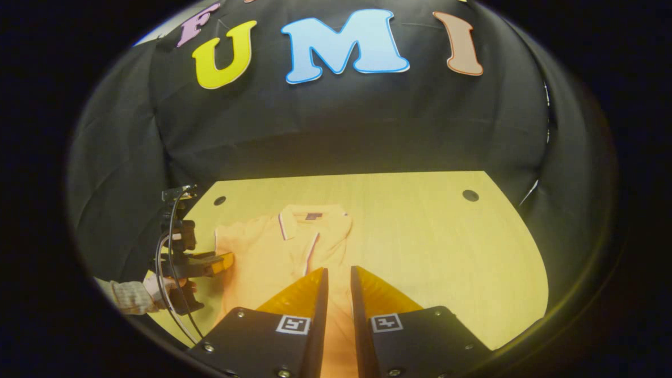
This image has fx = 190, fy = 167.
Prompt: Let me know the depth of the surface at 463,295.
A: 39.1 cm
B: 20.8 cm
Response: B

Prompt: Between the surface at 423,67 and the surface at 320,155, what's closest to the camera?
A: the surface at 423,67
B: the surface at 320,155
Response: A

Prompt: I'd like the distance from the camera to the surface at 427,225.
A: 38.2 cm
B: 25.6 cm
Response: A

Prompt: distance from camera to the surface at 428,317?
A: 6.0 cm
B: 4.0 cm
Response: A

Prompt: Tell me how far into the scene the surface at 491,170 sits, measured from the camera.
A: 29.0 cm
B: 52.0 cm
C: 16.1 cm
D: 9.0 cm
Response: B

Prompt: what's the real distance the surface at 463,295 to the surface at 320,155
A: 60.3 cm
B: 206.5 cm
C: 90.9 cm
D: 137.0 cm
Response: A

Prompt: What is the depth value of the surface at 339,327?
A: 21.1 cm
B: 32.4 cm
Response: A

